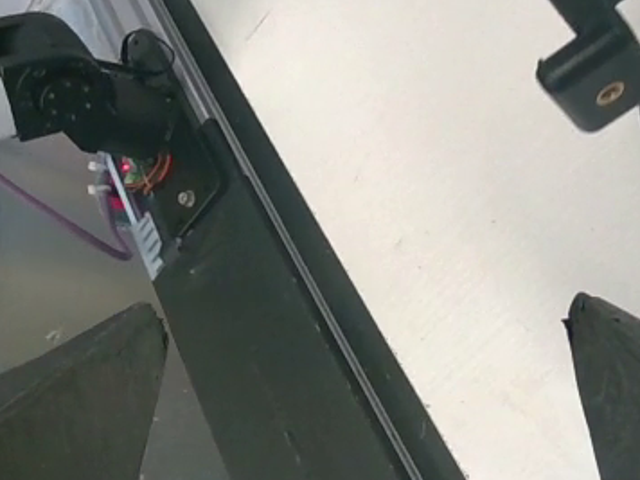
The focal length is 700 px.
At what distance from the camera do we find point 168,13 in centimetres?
64.0

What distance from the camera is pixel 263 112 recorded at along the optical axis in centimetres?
53.2

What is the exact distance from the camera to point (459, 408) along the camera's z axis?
15.50 inches

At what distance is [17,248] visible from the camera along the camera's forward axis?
0.76m

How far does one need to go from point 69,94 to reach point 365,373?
0.28m

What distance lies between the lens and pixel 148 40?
62.8 centimetres

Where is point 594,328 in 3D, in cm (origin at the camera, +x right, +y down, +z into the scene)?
(5.3, 1.7, 13.1)

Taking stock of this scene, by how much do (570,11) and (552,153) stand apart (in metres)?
0.21

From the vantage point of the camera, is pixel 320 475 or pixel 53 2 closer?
pixel 320 475

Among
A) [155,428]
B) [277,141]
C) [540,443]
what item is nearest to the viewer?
[540,443]

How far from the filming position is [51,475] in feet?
0.33

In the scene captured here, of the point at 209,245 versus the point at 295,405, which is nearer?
the point at 295,405

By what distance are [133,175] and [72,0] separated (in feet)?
0.80

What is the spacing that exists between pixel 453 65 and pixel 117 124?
261 mm

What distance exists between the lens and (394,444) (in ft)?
1.38

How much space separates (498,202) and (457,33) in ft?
0.36

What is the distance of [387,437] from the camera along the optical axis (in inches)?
16.74

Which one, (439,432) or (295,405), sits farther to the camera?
(295,405)

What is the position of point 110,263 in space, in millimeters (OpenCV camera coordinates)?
(-186, 21, 643)

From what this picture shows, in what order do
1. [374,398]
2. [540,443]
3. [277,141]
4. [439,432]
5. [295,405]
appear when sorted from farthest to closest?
[277,141], [295,405], [374,398], [439,432], [540,443]

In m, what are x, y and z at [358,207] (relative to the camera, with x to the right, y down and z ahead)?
(0.026, -0.021, 0.459)

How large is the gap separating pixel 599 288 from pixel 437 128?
0.14 m

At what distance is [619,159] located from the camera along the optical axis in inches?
13.60
